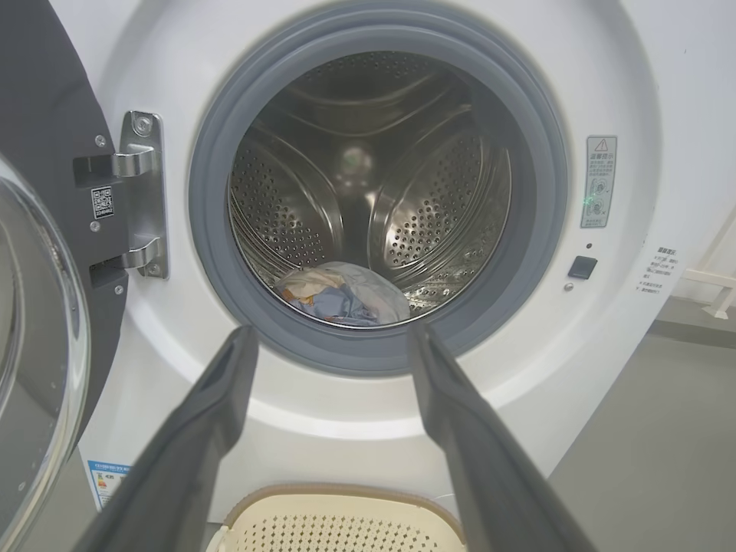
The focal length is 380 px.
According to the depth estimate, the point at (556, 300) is 36.6 cm from the camera.
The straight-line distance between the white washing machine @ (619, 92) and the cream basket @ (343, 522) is 51.2 cm.
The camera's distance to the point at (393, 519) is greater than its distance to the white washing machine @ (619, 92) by 17.9 cm.
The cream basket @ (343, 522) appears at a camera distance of 45.1 cm.
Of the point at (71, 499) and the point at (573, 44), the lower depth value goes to the point at (573, 44).
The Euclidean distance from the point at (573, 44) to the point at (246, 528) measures 53.6 cm.
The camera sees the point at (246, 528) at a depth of 40.3 cm.
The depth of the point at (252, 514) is 40.6 cm.
